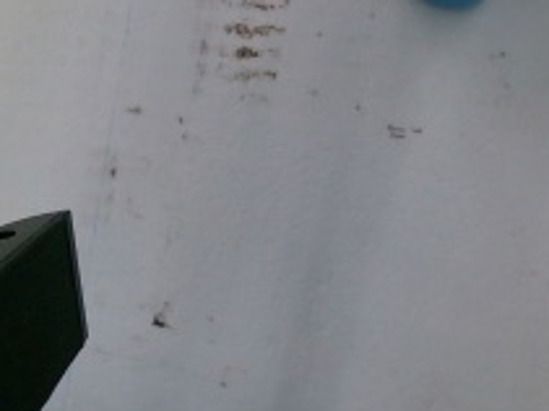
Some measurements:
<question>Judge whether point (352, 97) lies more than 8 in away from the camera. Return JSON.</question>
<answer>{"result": true}</answer>
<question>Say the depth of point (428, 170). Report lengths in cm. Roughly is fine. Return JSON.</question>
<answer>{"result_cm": 26}</answer>
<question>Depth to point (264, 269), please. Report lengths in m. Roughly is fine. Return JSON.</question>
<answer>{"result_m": 0.27}</answer>
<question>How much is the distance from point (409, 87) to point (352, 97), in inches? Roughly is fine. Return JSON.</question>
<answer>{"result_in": 1}</answer>
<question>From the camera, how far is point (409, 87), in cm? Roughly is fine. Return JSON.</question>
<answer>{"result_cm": 26}</answer>
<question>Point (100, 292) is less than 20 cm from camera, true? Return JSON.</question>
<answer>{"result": false}</answer>
